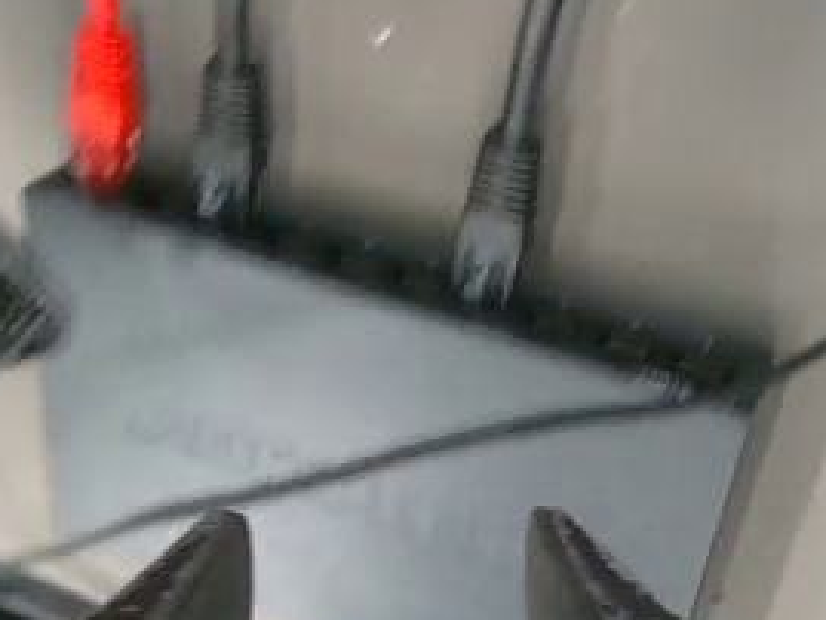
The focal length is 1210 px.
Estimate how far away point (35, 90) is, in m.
0.275
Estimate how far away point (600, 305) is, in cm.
24.0
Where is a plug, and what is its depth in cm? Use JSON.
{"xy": [492, 234], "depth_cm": 22.4}
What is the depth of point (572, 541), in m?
0.129
